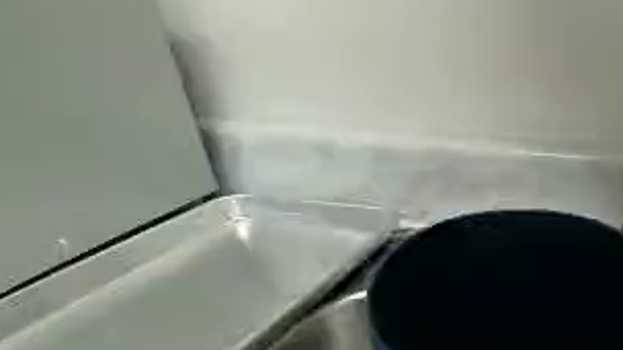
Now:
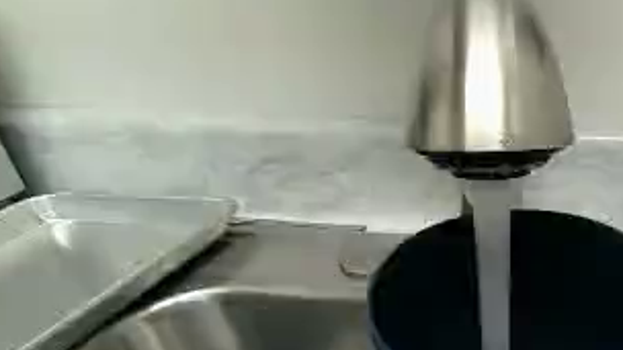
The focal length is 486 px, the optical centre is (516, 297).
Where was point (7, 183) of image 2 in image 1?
[203, 183]
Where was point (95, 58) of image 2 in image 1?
[289, 78]
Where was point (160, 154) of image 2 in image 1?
[336, 164]
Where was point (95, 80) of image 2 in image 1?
[286, 97]
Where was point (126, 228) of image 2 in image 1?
[302, 227]
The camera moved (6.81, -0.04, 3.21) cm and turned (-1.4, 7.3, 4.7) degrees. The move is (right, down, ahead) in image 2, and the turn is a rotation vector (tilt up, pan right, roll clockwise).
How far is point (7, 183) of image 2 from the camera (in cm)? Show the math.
In image 1: (203, 183)
Lens distortion: too large to triangulate
Estimated depth: about 44.6 cm
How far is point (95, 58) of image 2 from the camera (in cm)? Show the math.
In image 1: (289, 78)
Lens distortion: too large to triangulate
Estimated depth: about 44.5 cm
